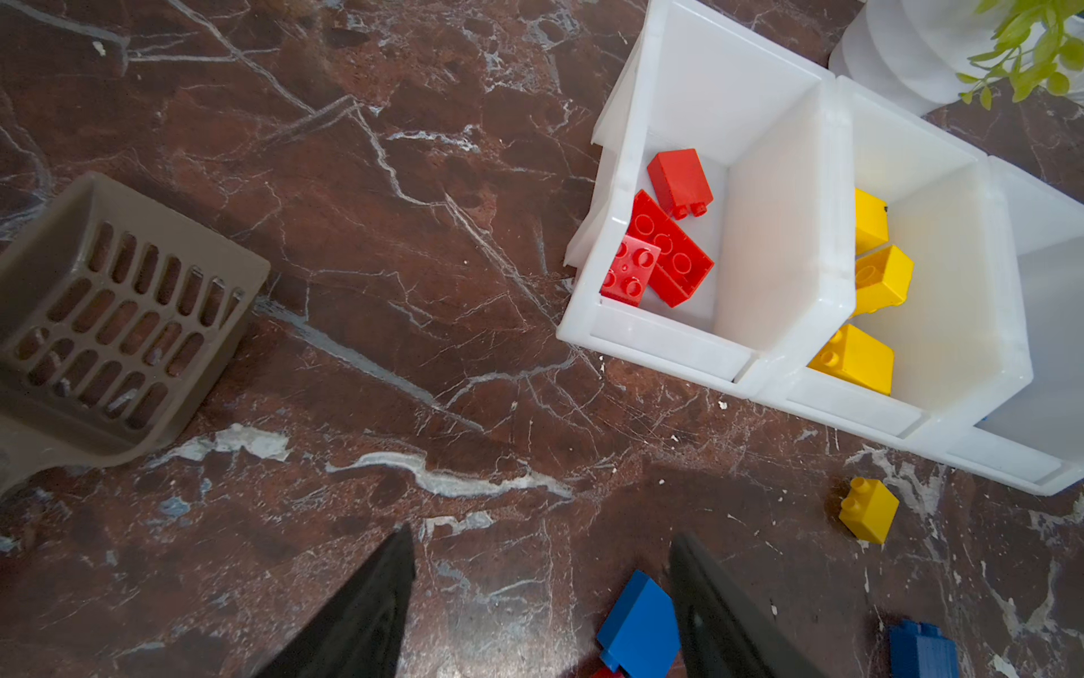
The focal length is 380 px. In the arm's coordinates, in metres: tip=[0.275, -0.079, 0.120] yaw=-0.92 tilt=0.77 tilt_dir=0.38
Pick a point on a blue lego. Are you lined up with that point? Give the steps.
Blue lego: pixel (923, 653)
Where the gripper would land if it went straight down: (481, 501)
Offset right in the image ≈ 0.266 m
Offset up in the image ≈ -0.087 m
Image right, in the arm's axes = (cos(yaw), sin(yaw)) = (cos(-0.92), sin(-0.92)) = (0.606, -0.796)
Image up, in the arm's axes = (-sin(yaw), cos(yaw)) = (0.796, 0.606)
Move = offset right · image right + offset up · image up = 0.266 · (0.606, -0.796) + (-0.087) · (0.796, 0.606) = (0.092, -0.264) m
Target = tip + move = (0.275, -0.079) + (0.092, -0.264) = (0.367, -0.343) m
Length of the move = √(0.092² + (-0.264)²) = 0.280 m
Lined up (within 0.02 m)? 0.280 ≥ 0.02, so no
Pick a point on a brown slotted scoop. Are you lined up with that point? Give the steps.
Brown slotted scoop: pixel (130, 290)
Where the gripper would land if it went straight down: (481, 501)
Offset right in the image ≈ -0.170 m
Offset up in the image ≈ 0.093 m
Image right, in the arm's axes = (cos(yaw), sin(yaw)) = (cos(-0.92), sin(-0.92)) = (0.606, -0.796)
Image up, in the arm's axes = (-sin(yaw), cos(yaw)) = (0.796, 0.606)
Move = offset right · image right + offset up · image up = -0.170 · (0.606, -0.796) + 0.093 · (0.796, 0.606) = (-0.029, 0.192) m
Target = tip + move = (0.275, -0.079) + (-0.029, 0.192) = (0.246, 0.113) m
Length of the move = √((-0.029)² + 0.192²) = 0.194 m
Lined up (within 0.02 m)? 0.194 ≥ 0.02, so no
